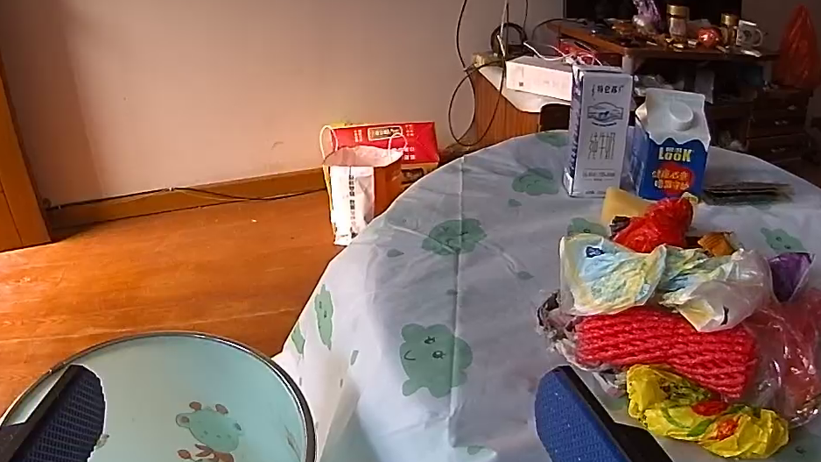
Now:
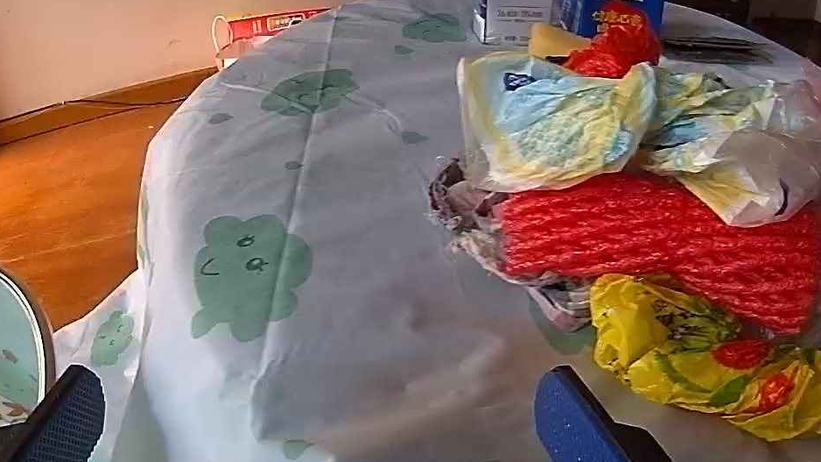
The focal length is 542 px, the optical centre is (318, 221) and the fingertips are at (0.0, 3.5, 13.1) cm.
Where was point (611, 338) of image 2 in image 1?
[635, 398]
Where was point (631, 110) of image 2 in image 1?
[651, 272]
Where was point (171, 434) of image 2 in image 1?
[383, 453]
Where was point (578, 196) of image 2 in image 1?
[619, 320]
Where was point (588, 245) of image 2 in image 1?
[622, 347]
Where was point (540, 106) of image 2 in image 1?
[604, 268]
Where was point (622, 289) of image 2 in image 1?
[641, 371]
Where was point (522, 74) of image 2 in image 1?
[597, 248]
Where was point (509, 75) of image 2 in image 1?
[589, 248]
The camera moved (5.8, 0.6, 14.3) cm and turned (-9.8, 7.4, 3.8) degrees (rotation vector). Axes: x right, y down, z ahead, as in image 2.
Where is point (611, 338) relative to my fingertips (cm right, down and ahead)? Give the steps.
In image 1: (635, 398)
Lens distortion: too large to triangulate
Estimated depth ≈ 13.6 cm
Right of the camera ≈ 8.4 cm
Down from the camera ≈ 3.3 cm
From the fingertips = (right, down, depth) - fingertips = (8.4, 3.3, 13.6) - (0.0, 3.5, 13.1) = (8.4, -0.2, 0.5) cm
Is that point where the fingertips would close? no
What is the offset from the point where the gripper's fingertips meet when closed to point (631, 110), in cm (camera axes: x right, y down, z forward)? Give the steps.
In image 1: (651, 272)
Lens distortion: too large to triangulate
Estimated depth ≈ 13.8 cm
Right of the camera ≈ 9.2 cm
Down from the camera ≈ -3.2 cm
From the fingertips = (right, down, depth) - fingertips = (9.2, -3.2, 13.8) - (0.0, 3.5, 13.1) = (9.2, -6.7, 0.7) cm
Is that point where the fingertips would close? no
